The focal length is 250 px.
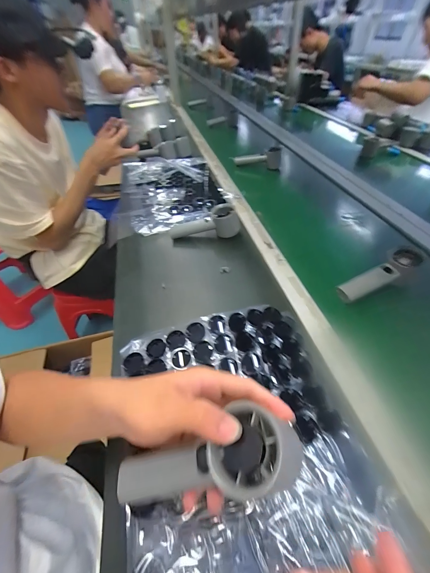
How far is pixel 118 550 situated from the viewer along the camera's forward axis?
0.35 metres

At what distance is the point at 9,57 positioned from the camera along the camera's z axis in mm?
550

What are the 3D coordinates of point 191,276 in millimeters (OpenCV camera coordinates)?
(-47, -20, 507)

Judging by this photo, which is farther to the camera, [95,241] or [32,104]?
[95,241]

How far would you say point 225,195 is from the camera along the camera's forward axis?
2.358 feet

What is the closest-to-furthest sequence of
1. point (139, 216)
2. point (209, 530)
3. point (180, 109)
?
point (209, 530), point (139, 216), point (180, 109)

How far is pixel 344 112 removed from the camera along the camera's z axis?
1677 mm

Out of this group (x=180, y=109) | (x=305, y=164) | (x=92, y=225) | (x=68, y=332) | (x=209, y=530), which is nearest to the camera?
(x=209, y=530)

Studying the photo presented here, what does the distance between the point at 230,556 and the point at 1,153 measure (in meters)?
0.81

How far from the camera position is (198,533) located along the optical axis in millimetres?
245

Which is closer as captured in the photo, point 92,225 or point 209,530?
point 209,530

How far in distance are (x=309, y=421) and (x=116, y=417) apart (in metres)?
0.22

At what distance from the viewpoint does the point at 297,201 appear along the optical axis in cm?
89.0

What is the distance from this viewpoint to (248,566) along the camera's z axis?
227 millimetres

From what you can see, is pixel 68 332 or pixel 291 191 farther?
pixel 68 332

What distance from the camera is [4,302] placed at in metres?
1.26

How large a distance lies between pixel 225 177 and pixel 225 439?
0.76 m

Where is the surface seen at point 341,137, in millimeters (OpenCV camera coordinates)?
(881, -1040, 1767)

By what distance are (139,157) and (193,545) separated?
1.00 metres

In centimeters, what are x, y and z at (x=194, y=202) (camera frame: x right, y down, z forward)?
(-5.4, -22.6, 68.3)

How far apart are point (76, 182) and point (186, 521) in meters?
0.86

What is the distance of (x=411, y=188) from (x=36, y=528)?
212.1cm

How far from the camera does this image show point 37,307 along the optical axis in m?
1.32
